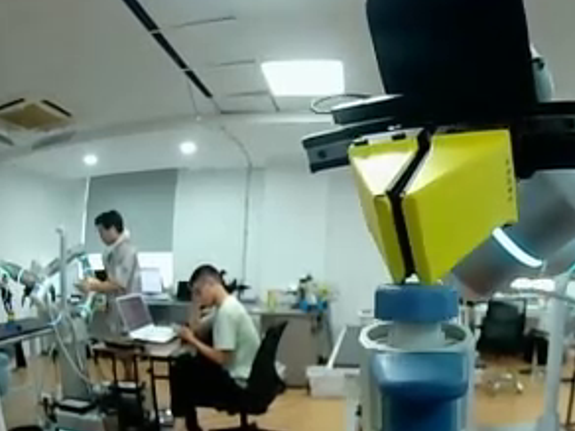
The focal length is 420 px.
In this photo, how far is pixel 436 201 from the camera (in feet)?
0.270

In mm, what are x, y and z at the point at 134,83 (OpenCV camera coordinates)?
(-1315, -1118, 3212)

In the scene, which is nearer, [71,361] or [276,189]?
[71,361]

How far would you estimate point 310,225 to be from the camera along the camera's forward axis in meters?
5.349

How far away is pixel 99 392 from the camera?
8.174ft

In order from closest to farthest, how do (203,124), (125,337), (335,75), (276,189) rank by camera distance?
1. (125,337)
2. (335,75)
3. (203,124)
4. (276,189)

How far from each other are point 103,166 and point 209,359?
4.118 metres

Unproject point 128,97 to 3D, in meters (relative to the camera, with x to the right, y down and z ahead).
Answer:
(-1.457, -1.083, 3.460)

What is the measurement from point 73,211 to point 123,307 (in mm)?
4342

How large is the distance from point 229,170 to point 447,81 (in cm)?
570.3

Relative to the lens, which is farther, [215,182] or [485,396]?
[215,182]

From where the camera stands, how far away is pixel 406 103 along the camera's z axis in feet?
0.549

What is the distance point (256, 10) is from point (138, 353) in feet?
6.640

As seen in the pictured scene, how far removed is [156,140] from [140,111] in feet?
2.209

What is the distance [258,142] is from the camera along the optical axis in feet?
15.292

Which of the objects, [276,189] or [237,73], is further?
[276,189]

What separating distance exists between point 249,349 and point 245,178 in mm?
3645

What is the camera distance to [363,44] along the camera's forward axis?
103.36 inches

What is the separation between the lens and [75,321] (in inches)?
101.60

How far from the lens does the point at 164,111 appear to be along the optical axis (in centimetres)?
388.1

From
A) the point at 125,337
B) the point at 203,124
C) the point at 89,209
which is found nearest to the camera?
the point at 125,337

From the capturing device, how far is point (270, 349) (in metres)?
2.302

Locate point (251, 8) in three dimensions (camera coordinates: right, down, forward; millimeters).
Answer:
(-291, -1214, 2257)
